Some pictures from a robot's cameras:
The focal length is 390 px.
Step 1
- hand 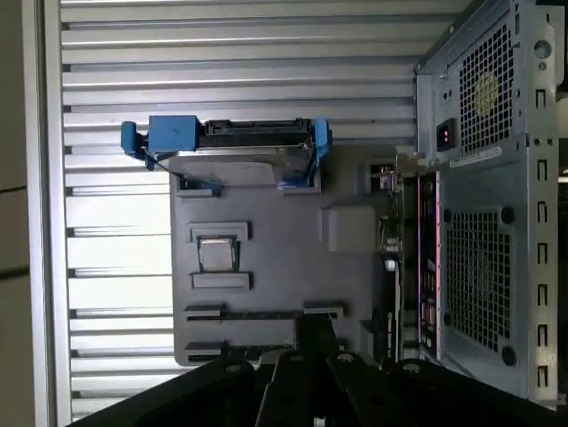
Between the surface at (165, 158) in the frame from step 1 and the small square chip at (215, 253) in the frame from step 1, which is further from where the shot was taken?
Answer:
the small square chip at (215, 253) in the frame from step 1
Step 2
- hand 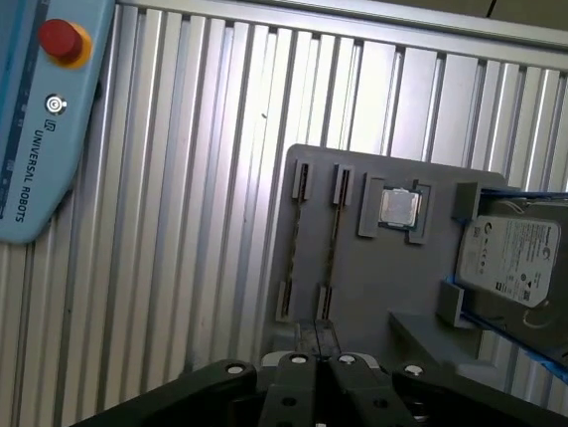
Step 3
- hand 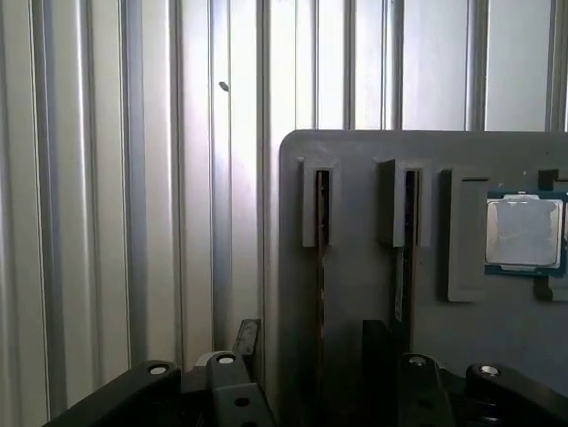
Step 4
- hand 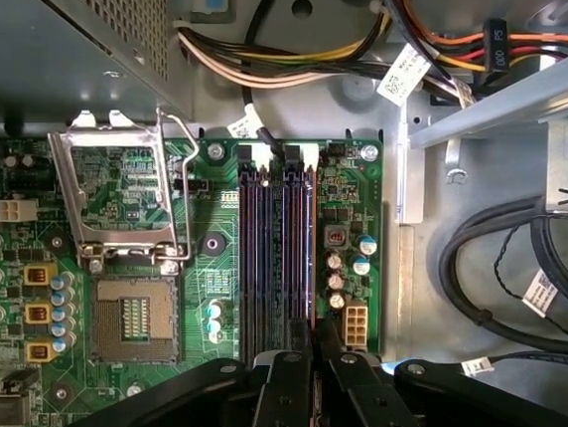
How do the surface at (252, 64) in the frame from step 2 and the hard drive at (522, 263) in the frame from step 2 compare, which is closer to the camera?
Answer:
That's the hard drive at (522, 263) in the frame from step 2.
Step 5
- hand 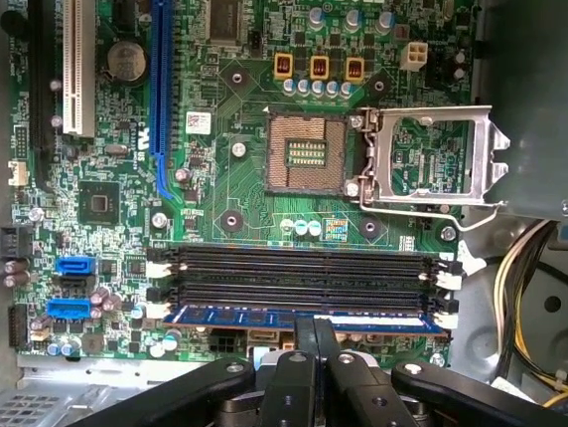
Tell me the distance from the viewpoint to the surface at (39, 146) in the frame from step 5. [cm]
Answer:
Depth: 19.8 cm.
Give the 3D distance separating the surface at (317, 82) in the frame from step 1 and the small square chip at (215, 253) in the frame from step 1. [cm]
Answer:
Just about 19.0 cm.
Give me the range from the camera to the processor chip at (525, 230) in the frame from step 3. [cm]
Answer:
17.0 cm, roughly.
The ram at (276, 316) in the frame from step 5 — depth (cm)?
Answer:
19.9 cm or so.
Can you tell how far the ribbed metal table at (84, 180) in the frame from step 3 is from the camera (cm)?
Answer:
The depth is 18.1 cm.
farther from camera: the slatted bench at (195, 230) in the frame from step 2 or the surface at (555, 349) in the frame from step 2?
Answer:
The slatted bench at (195, 230) in the frame from step 2 is farther.
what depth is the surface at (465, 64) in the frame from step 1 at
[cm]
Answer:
Estimated at 30.8 cm.
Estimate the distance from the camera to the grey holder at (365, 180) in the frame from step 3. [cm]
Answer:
It's 17.4 cm away.
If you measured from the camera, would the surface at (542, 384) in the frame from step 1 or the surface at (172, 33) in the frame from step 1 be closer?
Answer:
Should be the surface at (542, 384) in the frame from step 1.
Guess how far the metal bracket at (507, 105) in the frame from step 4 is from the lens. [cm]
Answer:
I'd estimate 10.5 cm.
